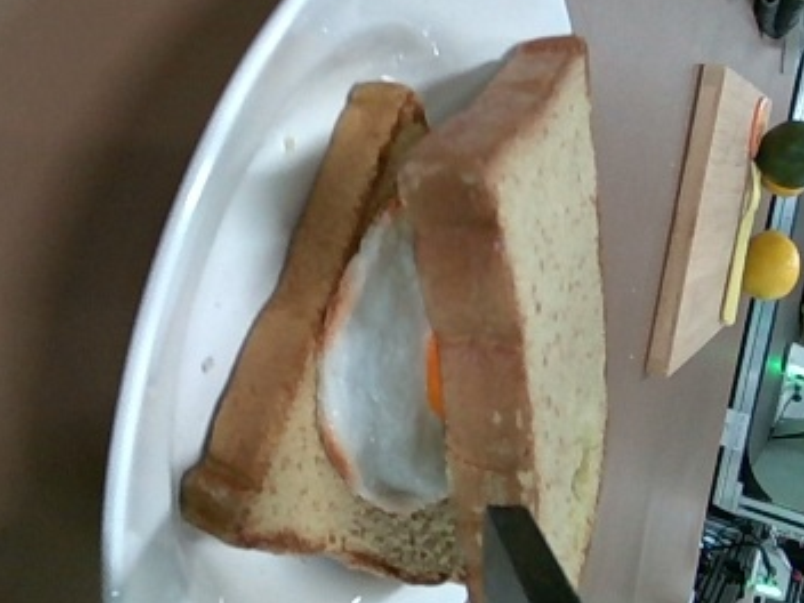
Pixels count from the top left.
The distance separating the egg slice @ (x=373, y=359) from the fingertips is 2.2 inches.
